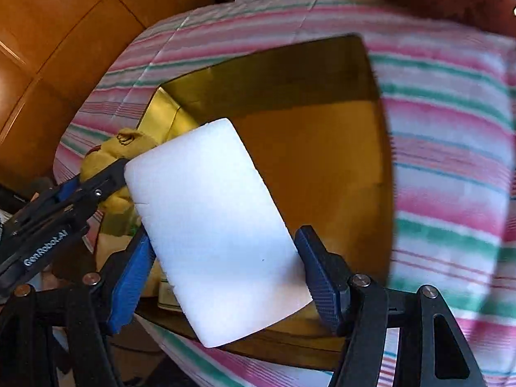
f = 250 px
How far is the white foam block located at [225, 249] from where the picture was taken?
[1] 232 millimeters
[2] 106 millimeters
2

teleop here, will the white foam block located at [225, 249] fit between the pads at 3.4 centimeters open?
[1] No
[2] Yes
1

